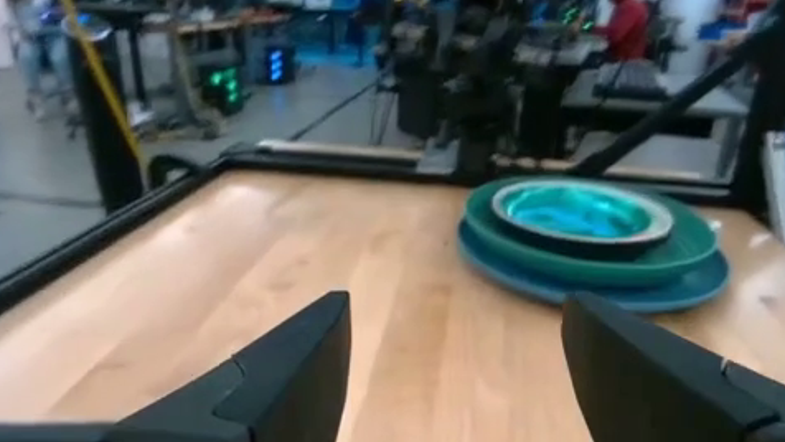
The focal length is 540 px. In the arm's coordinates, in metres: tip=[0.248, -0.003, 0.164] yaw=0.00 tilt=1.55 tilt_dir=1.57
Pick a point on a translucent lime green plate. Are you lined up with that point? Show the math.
Translucent lime green plate: pixel (647, 271)
Spot straight below the gripper: below the picture
Gap right in the picture ≈ 0.202 m
Gap up in the picture ≈ 0.323 m
Picture right, in the arm's axes = (cos(yaw), sin(yaw)) = (cos(0.00), sin(0.00)) = (1.000, 0.000)
Picture up, in the arm's axes = (-sin(yaw), cos(yaw)) = (0.000, 1.000)
Move = gap right × picture right + gap up × picture up = 0.202 × (1.000, 0.000) + 0.323 × (0.000, 1.000) = (0.202, 0.323) m
Target = tip + move = (0.248, -0.003) + (0.202, 0.323) = (0.450, 0.320) m
Distance to move = √(0.202² + 0.323²) = 0.381 m
Lined up (within 0.02 m)? 0.381 ≥ 0.02, so no
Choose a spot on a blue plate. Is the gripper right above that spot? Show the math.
Blue plate: pixel (698, 287)
Spot straight below the gripper: below the picture
Gap right in the picture ≈ 0.253 m
Gap up in the picture ≈ 0.326 m
Picture right, in the arm's axes = (cos(yaw), sin(yaw)) = (cos(0.00), sin(0.00)) = (1.000, 0.000)
Picture up, in the arm's axes = (-sin(yaw), cos(yaw)) = (0.000, 1.000)
Move = gap right × picture right + gap up × picture up = 0.253 × (1.000, 0.000) + 0.326 × (0.000, 1.000) = (0.253, 0.326) m
Target = tip + move = (0.248, -0.003) + (0.253, 0.326) = (0.501, 0.323) m
Distance to move = √(0.253² + 0.326²) = 0.413 m
Lined up (within 0.02 m)? 0.413 ≥ 0.02, so no
